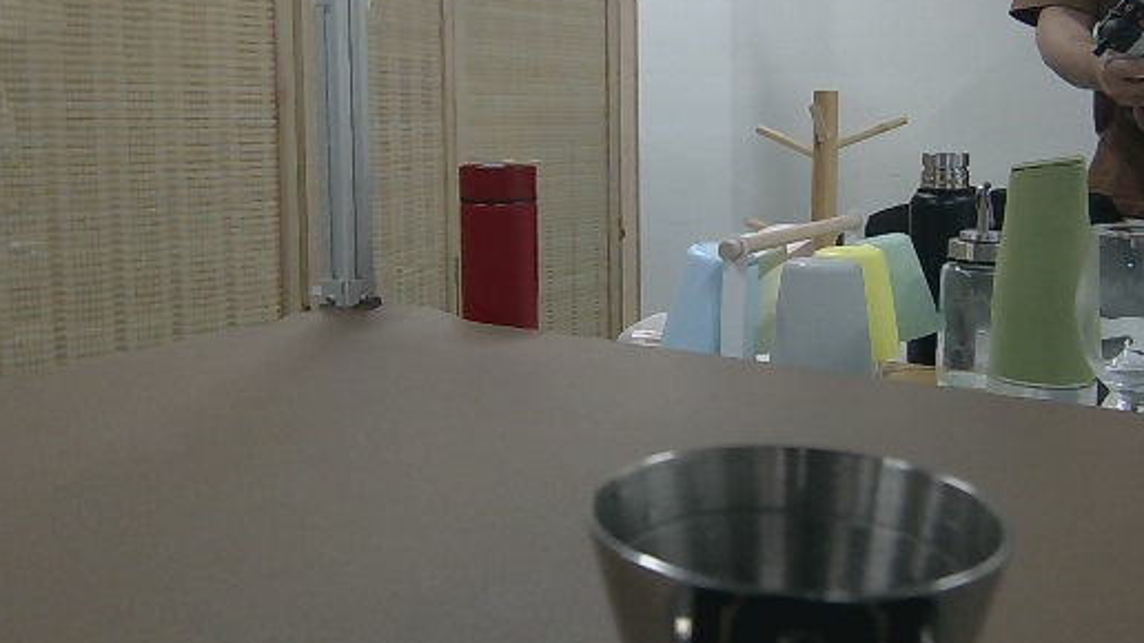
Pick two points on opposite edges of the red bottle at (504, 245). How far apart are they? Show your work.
True size ≈ 6.0 cm
Edge pixels: (462, 245), (537, 245)
Apparent size = 537 - 462 = 75 px
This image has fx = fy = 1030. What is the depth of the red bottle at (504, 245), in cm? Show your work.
Depth = focal length · true size / apparent size = 1030 · 6.0 / 75 = 82.4 cm
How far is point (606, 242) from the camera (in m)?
2.01
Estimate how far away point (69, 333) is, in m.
1.15
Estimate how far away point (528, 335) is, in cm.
74.6
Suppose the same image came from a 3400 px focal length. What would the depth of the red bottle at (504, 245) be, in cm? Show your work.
Depth = focal length · true size / apparent size = 3400 · 6.0 / 75 = 272.0 cm
